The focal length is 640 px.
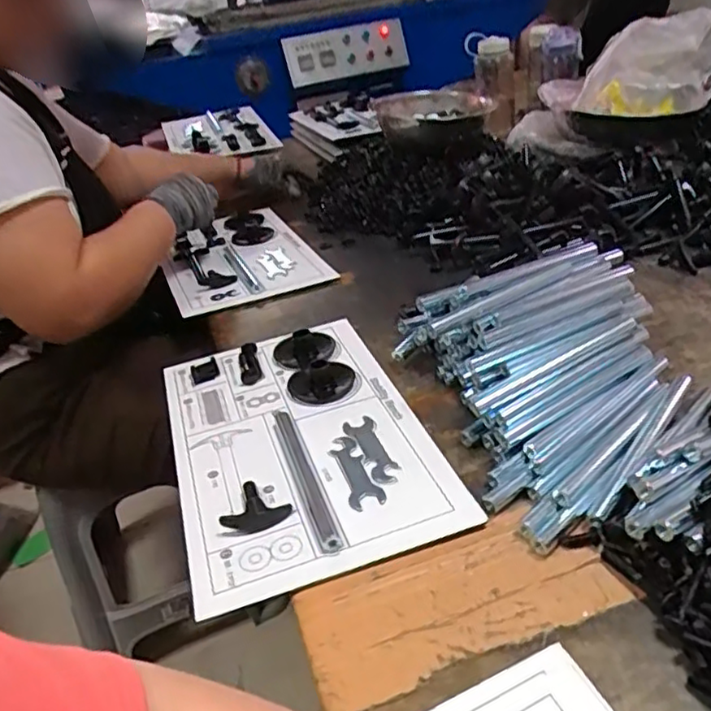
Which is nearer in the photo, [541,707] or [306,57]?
[541,707]

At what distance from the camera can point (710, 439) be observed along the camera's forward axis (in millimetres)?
483

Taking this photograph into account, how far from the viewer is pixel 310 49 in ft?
7.497

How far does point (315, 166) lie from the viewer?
55.31 inches

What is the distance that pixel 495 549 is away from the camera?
0.473m

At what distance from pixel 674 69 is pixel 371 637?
3.458 ft

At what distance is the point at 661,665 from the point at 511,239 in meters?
0.621

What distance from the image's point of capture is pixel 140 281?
0.868 m

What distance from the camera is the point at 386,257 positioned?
39.61 inches

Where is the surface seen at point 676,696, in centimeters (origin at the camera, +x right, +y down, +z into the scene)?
(18.8, 20.0, 37.1)

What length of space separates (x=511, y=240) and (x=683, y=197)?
0.275 meters

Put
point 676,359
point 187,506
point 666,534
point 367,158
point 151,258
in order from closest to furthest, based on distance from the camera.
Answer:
point 666,534, point 187,506, point 676,359, point 151,258, point 367,158

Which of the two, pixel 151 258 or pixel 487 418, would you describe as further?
pixel 151 258

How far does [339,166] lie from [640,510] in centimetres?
98.1

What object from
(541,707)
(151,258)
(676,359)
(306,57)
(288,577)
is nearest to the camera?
(541,707)

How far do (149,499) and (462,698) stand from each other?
1355 millimetres

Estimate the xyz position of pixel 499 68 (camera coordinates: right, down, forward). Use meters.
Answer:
(0.323, -0.645, 1.437)

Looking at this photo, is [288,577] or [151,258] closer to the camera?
[288,577]

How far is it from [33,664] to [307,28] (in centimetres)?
242.2

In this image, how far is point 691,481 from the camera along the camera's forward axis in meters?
0.461

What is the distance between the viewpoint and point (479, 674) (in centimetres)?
39.0

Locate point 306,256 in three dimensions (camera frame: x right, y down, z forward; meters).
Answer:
(-0.078, -0.158, 1.022)

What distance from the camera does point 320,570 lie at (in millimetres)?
474
